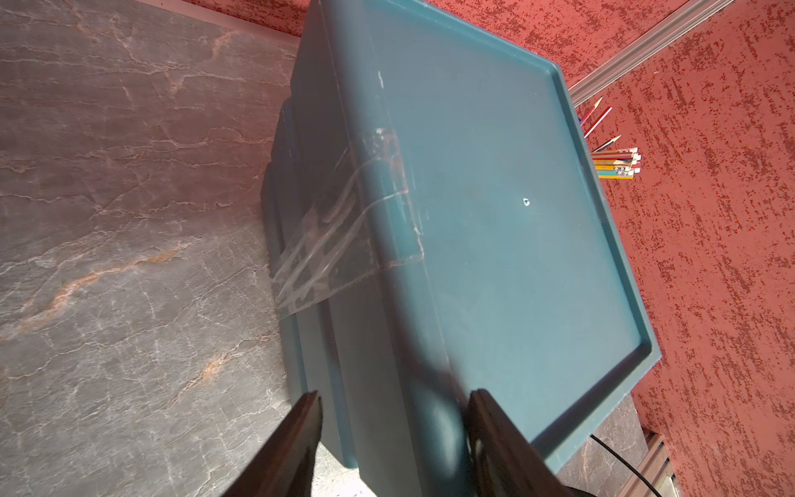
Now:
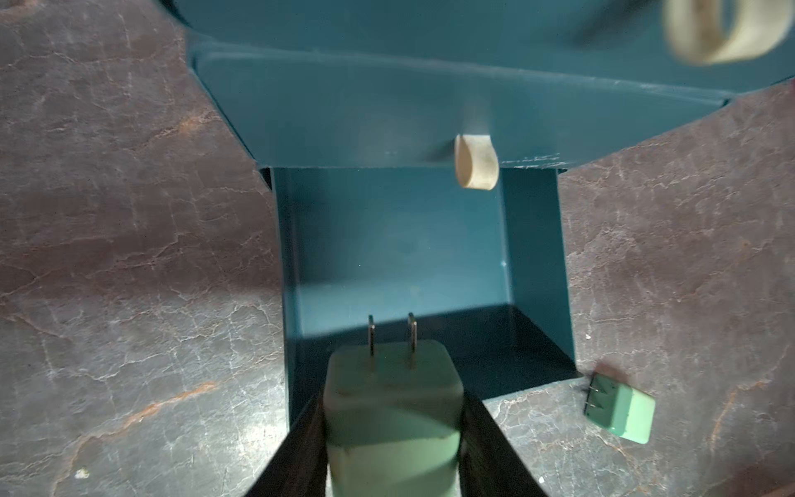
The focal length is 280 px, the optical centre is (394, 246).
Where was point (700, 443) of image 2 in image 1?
[579, 476]
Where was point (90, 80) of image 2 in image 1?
[121, 357]
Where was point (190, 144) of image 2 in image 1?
[213, 386]
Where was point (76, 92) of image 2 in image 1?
[108, 373]
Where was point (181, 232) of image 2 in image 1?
[213, 468]
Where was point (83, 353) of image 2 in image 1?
out of view
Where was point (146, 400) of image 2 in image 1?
out of view
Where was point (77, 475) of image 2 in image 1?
out of view
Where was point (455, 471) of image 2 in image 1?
moved
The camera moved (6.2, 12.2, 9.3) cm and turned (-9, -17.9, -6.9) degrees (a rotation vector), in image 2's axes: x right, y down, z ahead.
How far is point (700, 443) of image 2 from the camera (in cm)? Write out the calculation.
In image 1: (579, 476)
Lens distortion: small, but non-square pixels can throw off triangulation
Depth by eye ≈ 29.2 cm
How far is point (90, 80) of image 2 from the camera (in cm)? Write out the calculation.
In image 1: (121, 357)
Lens distortion: small, but non-square pixels can throw off triangulation
Depth by eye ≈ 18.3 cm
